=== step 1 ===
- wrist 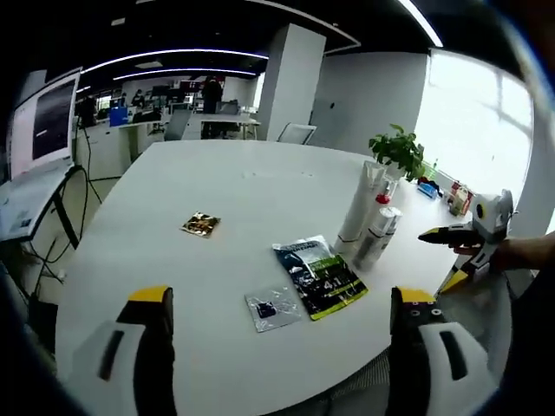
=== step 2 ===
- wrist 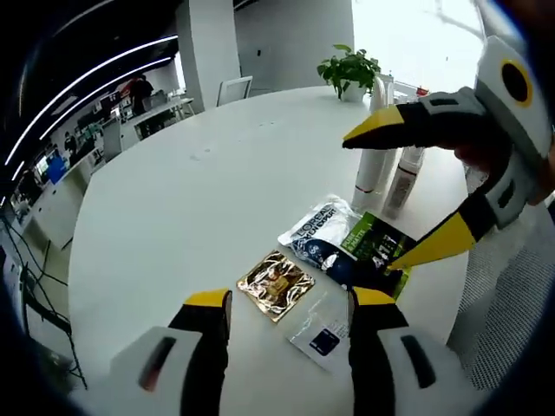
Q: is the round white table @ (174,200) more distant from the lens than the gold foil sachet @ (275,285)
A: Yes.
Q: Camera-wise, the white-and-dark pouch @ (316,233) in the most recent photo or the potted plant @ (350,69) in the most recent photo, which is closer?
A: The white-and-dark pouch is in front.
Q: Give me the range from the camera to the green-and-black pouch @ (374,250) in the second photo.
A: It's roughly 0.20 m from the lens.
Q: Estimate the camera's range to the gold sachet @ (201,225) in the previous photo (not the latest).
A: Close to 0.35 m.
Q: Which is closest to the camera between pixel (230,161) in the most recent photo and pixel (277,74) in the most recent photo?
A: Looks like pixel (230,161) in the most recent photo.
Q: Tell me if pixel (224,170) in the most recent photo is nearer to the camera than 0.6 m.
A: Yes.
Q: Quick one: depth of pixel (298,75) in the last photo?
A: About 2.34 m.
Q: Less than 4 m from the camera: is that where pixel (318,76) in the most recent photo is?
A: Yes.
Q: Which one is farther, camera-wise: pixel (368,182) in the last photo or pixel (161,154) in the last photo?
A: Pixel (161,154) in the last photo, it's more distant.
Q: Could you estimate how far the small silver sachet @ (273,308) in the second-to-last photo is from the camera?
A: About 0.23 m from the camera.
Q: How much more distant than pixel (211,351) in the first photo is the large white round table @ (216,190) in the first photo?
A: 0.32 m, approximately.
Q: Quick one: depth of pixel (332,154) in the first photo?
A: Roughly 1.18 m from the viewpoint.
